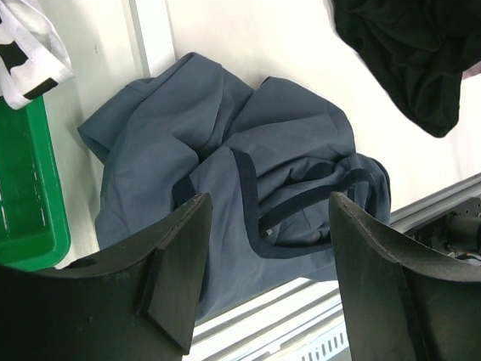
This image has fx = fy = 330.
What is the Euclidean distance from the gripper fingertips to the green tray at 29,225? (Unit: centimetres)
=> 25.6 centimetres
